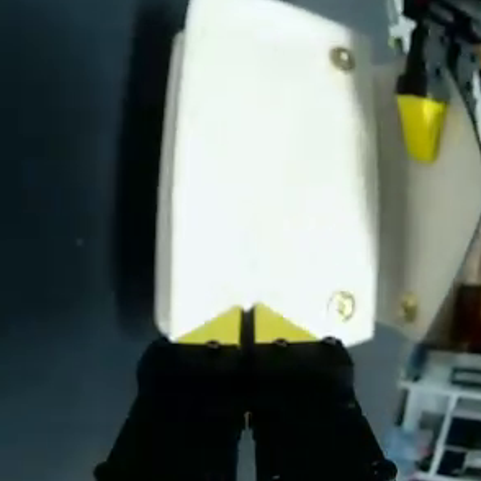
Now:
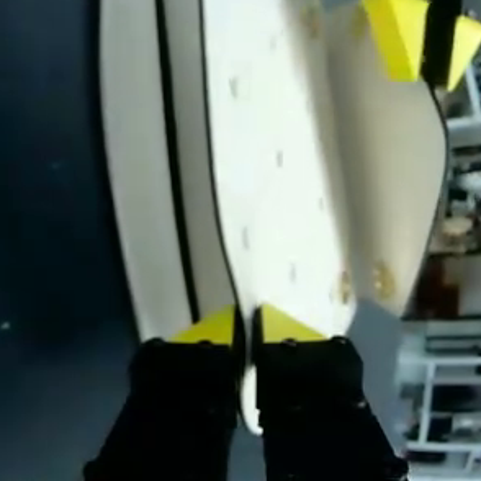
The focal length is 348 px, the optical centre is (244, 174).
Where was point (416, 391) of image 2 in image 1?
[435, 422]
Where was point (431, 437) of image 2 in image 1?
[441, 471]
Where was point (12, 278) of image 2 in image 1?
[89, 212]
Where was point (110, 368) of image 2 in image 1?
[138, 284]
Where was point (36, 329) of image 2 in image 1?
[97, 245]
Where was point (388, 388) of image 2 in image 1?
[387, 394]
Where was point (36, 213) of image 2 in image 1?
[110, 176]
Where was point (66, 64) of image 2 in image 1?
[136, 88]
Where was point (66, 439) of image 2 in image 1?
[97, 326]
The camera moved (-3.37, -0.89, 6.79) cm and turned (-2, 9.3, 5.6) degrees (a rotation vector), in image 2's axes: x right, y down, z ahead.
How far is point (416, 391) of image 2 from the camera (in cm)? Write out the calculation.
Same point in image 1: (435, 422)
Lens distortion: too large to triangulate
Depth: about 276.8 cm
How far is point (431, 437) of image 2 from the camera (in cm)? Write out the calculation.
Same point in image 1: (441, 471)
Lens distortion: too large to triangulate
Depth: about 254.8 cm
